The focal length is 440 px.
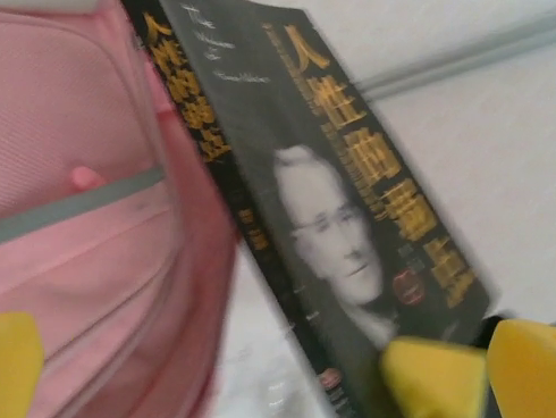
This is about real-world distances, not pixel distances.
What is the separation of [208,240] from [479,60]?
1.746 feet

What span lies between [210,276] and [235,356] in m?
0.140

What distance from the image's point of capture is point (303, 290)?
0.511 ft

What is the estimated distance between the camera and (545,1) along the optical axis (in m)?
0.535

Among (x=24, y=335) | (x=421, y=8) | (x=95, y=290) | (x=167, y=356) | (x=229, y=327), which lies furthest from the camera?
(x=421, y=8)

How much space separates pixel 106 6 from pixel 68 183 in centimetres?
11.8

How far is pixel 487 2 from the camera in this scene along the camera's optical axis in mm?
529

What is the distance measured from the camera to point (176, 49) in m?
0.153

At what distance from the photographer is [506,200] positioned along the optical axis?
0.603 meters

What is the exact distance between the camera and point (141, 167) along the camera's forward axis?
241mm

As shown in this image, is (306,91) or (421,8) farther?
(421,8)

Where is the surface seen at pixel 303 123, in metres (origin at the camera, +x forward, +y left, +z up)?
(0.207, -0.012, 0.040)

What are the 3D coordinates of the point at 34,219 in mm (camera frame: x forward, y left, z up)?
(170, 96, -4)

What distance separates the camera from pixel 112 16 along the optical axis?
0.253 meters

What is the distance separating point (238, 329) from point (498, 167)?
1.421 feet

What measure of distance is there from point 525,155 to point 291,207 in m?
0.544

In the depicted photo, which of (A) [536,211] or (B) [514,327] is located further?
(A) [536,211]

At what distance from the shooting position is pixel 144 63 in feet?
0.837

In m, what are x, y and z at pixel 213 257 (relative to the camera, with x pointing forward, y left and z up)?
(0.280, 0.041, -0.031)

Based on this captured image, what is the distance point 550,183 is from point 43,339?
61.3 cm

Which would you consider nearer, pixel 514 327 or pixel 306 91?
pixel 514 327

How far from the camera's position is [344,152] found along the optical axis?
0.732ft

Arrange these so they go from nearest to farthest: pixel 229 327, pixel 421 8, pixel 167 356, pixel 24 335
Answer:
pixel 24 335, pixel 167 356, pixel 229 327, pixel 421 8
